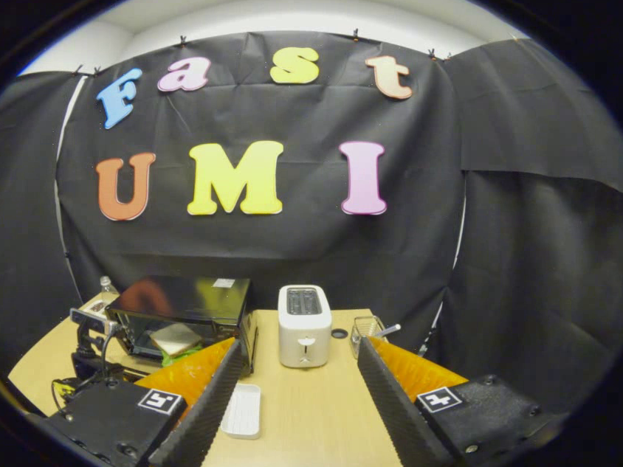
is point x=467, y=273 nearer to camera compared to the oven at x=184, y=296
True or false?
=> false
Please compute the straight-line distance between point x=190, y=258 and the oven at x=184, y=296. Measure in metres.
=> 0.351
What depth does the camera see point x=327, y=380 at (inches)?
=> 17.2
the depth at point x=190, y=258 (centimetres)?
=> 78.8
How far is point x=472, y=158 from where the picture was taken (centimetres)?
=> 77.7
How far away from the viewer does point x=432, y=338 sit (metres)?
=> 0.945
